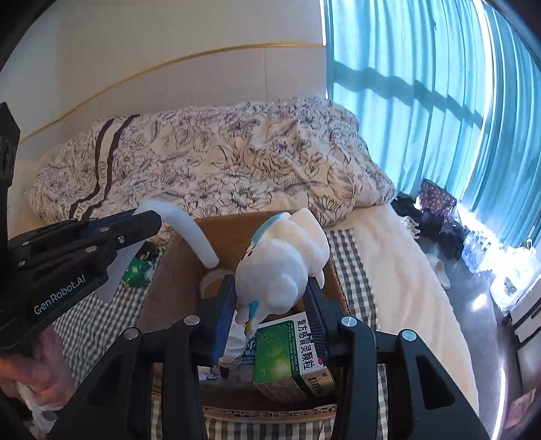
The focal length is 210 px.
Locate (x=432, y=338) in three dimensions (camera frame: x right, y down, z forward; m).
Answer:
(0.291, 0.199, 0.249)

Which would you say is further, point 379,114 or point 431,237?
point 431,237

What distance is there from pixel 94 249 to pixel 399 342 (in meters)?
0.14

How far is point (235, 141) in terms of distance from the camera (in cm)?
61.7

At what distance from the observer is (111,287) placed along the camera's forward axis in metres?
0.12

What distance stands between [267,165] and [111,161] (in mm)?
677

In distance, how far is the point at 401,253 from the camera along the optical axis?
1.369 ft

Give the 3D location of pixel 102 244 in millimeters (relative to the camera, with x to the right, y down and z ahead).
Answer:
(-93, 9, 88)

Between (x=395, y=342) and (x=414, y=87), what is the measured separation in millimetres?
1574

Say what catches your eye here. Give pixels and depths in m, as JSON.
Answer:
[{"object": "white plush toy", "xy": [284, 257], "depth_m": 0.099}, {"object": "box", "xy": [338, 288], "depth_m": 0.213}, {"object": "green medicine carton", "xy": [294, 359], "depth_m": 0.182}]

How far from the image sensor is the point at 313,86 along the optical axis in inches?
37.46

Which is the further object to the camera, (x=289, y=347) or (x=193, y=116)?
(x=193, y=116)

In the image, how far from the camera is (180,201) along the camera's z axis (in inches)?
20.01

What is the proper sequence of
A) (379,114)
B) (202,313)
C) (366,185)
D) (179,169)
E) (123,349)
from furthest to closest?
(379,114) > (179,169) > (366,185) > (202,313) > (123,349)

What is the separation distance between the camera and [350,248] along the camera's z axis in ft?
1.46

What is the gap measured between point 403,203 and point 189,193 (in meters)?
1.63

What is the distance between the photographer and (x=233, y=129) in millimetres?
631

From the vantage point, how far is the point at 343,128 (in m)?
0.63
